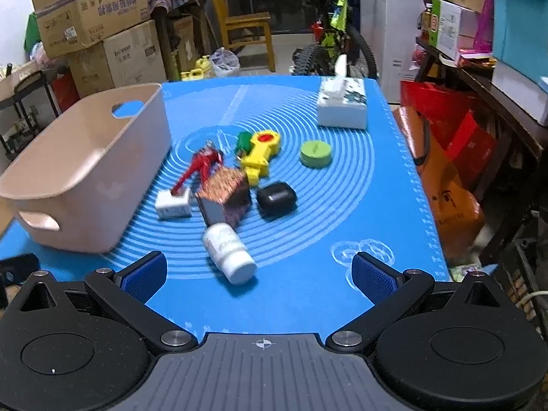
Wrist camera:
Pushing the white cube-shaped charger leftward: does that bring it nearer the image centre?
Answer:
no
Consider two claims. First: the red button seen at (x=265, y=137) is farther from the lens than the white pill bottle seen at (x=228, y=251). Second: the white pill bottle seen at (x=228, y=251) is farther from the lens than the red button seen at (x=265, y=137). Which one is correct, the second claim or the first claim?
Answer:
the first claim
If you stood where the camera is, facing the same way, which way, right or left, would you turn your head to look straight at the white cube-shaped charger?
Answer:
left
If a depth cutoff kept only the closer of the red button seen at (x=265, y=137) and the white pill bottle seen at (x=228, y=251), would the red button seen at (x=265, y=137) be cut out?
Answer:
yes
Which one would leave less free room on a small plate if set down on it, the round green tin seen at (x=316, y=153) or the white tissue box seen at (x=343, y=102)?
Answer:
the white tissue box
